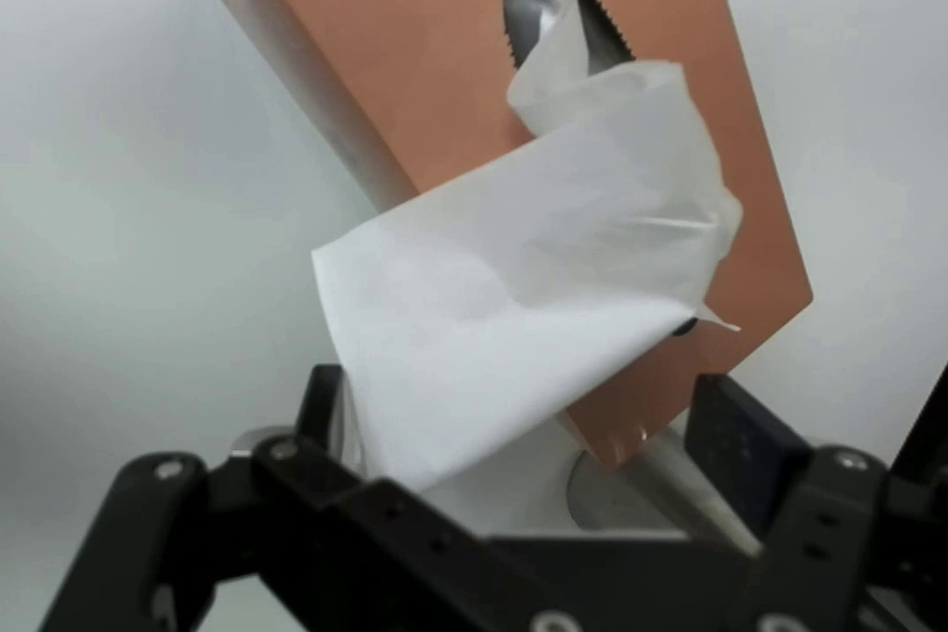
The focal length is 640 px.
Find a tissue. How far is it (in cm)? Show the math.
Pixel: (517, 262)
Edges: (331, 334), (710, 139)
Size in the image = sqrt((710 - 331)^2 + (334 - 139)^2) = 426 px
Actual size: about 9.4 cm
Depth = focal length * actual size / size in the image = 640 * 9.4 / 426 = 14.1 cm
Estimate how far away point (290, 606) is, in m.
0.111
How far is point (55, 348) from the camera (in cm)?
29.3
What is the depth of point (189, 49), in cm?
26.4
